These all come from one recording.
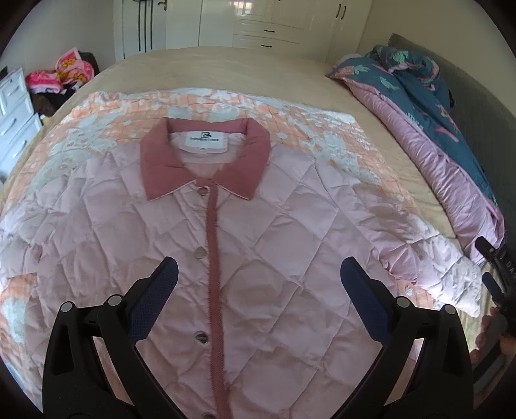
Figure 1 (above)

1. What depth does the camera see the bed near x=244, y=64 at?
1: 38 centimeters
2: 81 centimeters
2
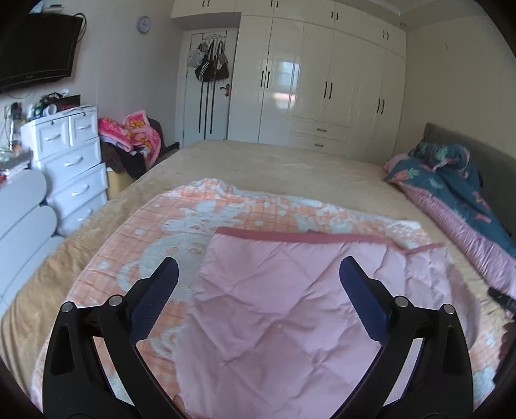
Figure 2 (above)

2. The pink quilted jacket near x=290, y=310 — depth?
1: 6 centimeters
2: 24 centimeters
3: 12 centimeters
2
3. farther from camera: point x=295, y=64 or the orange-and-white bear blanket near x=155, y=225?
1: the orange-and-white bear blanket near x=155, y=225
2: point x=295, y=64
2
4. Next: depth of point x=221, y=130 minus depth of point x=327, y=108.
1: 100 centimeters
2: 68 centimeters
2
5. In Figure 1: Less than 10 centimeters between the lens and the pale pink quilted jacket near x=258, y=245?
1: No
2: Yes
1
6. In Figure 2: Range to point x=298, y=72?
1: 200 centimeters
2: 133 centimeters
1
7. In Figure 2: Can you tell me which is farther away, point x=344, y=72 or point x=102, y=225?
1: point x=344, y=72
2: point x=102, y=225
1
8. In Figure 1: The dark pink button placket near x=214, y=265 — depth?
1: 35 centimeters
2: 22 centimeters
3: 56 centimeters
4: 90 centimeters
2
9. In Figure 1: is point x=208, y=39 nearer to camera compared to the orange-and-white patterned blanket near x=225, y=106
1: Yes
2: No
2
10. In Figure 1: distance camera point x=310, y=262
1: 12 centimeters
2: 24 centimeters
2
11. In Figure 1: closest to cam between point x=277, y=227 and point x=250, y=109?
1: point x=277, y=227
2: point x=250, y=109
1
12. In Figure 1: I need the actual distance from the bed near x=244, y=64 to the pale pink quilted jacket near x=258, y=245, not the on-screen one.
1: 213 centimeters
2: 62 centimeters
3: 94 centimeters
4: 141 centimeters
3
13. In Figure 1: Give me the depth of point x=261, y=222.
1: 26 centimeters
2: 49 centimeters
1
